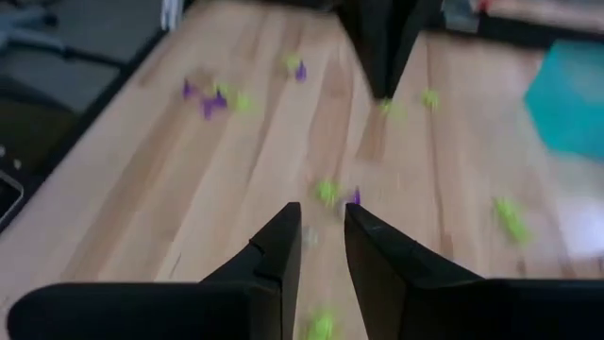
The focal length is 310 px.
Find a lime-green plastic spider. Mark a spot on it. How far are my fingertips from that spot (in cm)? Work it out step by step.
Where the fingertips would meet: at (329, 220), depth ≈ 10.9 cm
Lime-green plastic spider: at (506, 208), depth ≈ 30.3 cm
Ahead = object depth − fingertip depth = 30.3 − 10.9 = 19.4 cm
Right of the fingertips ≈ 19.5 cm
Down from the fingertips ≈ 2.2 cm
Total distance = √(ahead² + right² + down²) = √(19.4² + 19.5² + 2.2²) = 27.6 cm
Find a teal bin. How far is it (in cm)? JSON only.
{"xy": [564, 93], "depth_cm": 33.2}
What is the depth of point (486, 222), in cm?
29.3
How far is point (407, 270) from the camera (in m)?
0.06
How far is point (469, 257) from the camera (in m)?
0.27
